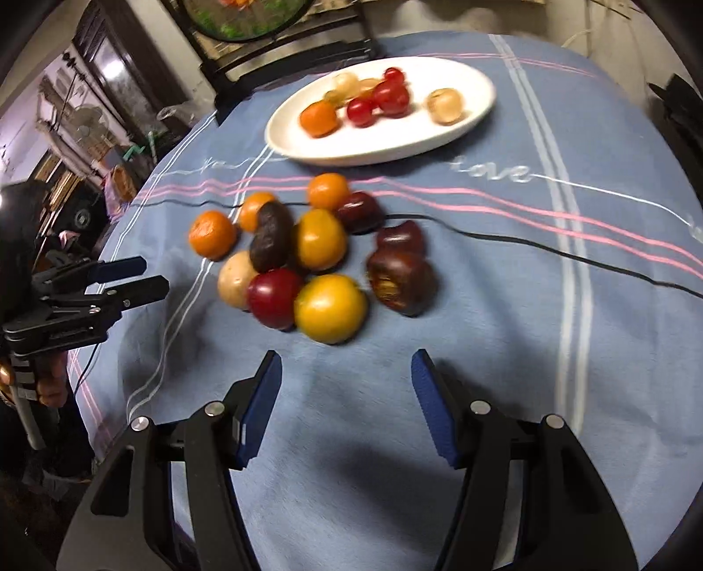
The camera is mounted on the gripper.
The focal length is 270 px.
Q: So which is further, the yellow fruit at 330,308 or the point at 311,247? Answer in a sentence.
A: Comparing the yellow fruit at 330,308 with the point at 311,247, the object at greater depth is the point at 311,247.
Q: Compute the depth of the point at 424,75 in camera coordinates. [meters] Answer in a sentence.
A: The point at 424,75 has a depth from the camera of 0.26 meters.
Q: Relative to the point at 229,322, how far back does the point at 279,189 sit, in meters? Answer in a sentence.
A: How much farther the point at 279,189 is than the point at 229,322 from the camera: 0.05 meters.
Q: Depth of the point at 437,208 from the viewer, in meters? Answer in a sentence.
A: From where the picture was taken, the point at 437,208 is about 0.18 meters away.
Q: Can you estimate how far the point at 437,208 is from the yellow fruit at 330,308, in meters? Answer in a sentence.
A: The distance separating the yellow fruit at 330,308 and the point at 437,208 is roughly 0.11 meters.
